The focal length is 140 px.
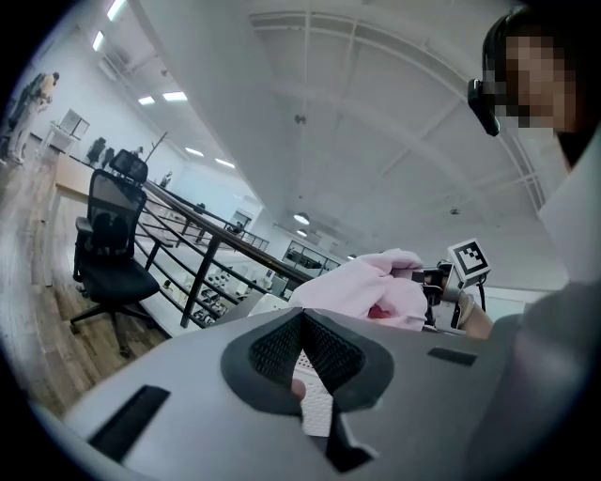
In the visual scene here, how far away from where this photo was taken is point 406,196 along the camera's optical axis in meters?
3.106

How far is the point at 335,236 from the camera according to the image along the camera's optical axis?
654.2cm

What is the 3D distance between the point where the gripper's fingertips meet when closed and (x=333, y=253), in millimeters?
6863

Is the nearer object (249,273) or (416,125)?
(416,125)

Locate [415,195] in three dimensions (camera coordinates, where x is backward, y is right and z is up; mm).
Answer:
(-2903, 2785, 1060)

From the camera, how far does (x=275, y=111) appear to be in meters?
2.282

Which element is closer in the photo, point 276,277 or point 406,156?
point 406,156

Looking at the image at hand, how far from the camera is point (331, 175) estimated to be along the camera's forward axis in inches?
150.44

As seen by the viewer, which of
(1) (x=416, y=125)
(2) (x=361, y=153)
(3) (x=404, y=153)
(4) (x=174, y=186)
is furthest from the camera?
(4) (x=174, y=186)

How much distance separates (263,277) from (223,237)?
769.4 cm

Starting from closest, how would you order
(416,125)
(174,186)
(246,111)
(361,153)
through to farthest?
(416,125) → (246,111) → (361,153) → (174,186)

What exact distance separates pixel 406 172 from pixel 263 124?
3.163 meters

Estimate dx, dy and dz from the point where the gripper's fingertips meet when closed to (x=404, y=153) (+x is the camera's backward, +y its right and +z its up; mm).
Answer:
(-2067, 1964, 1710)

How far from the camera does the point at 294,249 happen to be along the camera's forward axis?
6642 mm

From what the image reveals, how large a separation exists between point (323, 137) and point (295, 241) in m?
4.653

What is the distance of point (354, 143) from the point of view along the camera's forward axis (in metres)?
2.586

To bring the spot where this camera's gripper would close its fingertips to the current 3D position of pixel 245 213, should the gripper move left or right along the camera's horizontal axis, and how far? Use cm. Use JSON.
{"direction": "left", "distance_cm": 227.1}

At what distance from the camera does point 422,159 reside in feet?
6.672

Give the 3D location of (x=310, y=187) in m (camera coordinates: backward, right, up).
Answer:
(-4.784, 0.267, 1.788)

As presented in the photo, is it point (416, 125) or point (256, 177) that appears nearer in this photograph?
point (416, 125)

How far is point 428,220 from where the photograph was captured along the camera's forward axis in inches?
127.32

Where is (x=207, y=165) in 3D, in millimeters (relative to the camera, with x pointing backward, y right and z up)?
(-5214, -4234, 3236)

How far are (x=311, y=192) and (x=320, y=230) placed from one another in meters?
2.046

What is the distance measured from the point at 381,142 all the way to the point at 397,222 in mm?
2762

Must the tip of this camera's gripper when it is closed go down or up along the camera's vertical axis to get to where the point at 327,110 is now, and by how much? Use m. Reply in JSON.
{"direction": "up", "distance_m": 2.457}

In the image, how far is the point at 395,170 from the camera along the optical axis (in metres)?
2.649

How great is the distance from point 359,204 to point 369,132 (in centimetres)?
243.2
